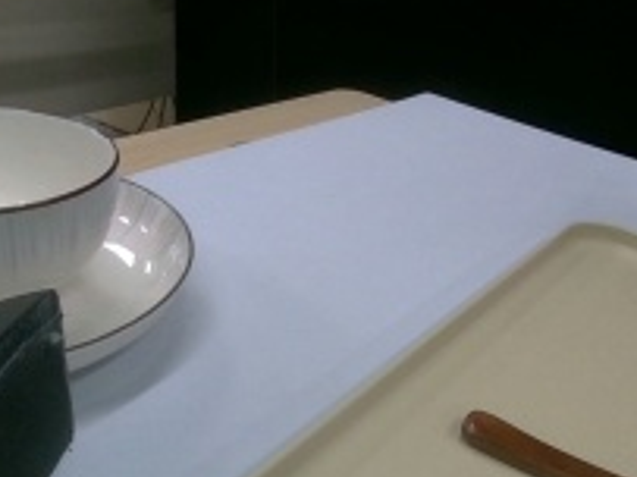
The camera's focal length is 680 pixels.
What's the distance to point (4, 14) from the camera position?
Answer: 1.536 m.
Please tell me the depth of point (152, 396) as seen from the camera.
Answer: 0.263 m.
camera to point (183, 343) distance pls
Answer: 0.297 m.
In this picture, how far from the camera is point (211, 227)?
Answer: 0.398 m.
Where along the depth axis is point (509, 64), counting from the camera?
Answer: 1.320 m.
How much distance lies between point (211, 227) and point (183, 343), point to point?
Answer: 0.113 m.
